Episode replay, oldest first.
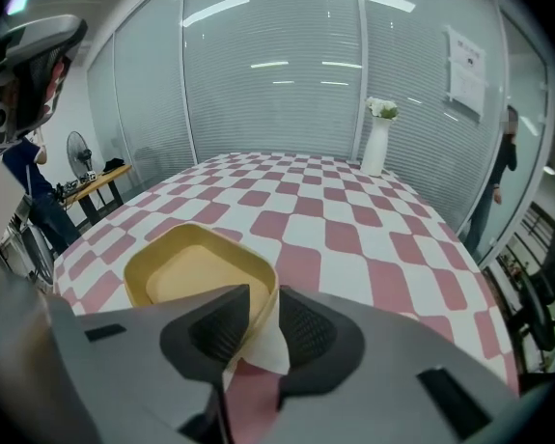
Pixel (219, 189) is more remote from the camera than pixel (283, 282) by twenty-two centimetres.
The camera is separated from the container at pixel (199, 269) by seventeen centimetres.
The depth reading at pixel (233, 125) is seventy-eight centimetres.
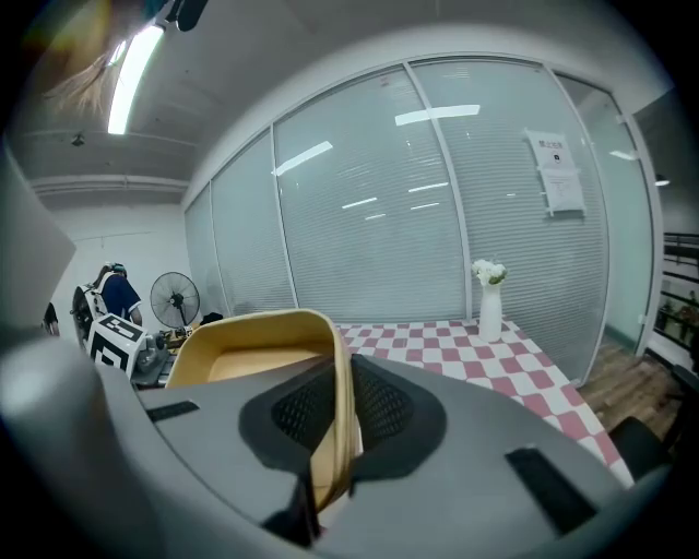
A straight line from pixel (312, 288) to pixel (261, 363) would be ninety-seven centimetres long.
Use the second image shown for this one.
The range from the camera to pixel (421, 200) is seventy-six centimetres.
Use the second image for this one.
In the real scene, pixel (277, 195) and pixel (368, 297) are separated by ninety-six centimetres, point to point.
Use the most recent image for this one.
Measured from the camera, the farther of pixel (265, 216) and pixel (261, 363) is pixel (265, 216).
